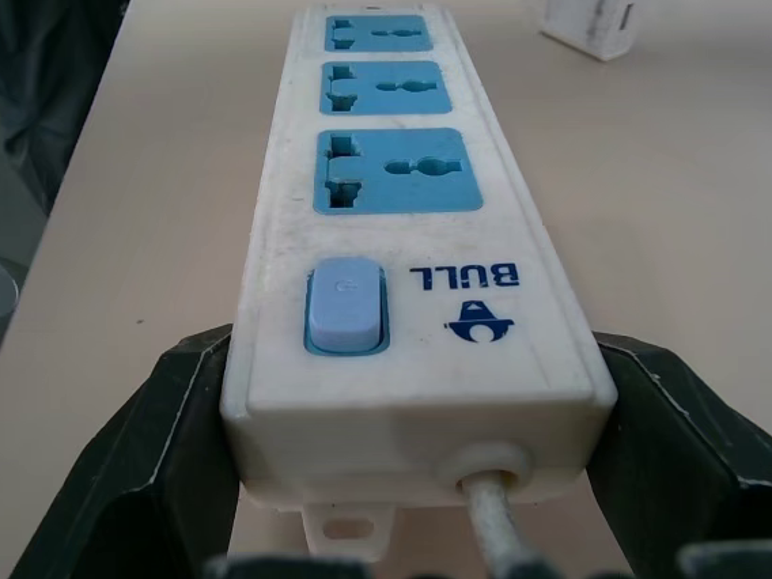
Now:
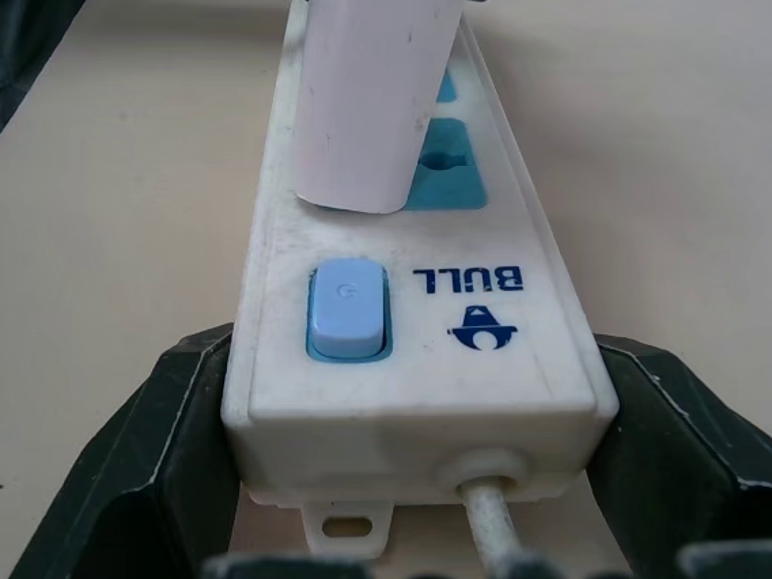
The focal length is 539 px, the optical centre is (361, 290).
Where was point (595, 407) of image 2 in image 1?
moved
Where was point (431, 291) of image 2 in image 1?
moved
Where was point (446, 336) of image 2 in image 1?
moved
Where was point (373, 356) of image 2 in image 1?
moved
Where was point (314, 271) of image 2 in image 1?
moved
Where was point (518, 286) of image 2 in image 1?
moved
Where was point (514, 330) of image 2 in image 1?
moved
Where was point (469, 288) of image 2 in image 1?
moved
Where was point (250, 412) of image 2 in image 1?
moved
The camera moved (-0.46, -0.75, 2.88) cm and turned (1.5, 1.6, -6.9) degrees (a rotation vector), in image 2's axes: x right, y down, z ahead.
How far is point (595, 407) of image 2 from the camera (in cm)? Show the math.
Match in image 1: it moved, so can't triangulate
Depth ~ 7.2 cm
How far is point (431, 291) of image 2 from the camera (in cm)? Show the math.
Match in image 1: it moved, so can't triangulate
Depth ~ 8.6 cm
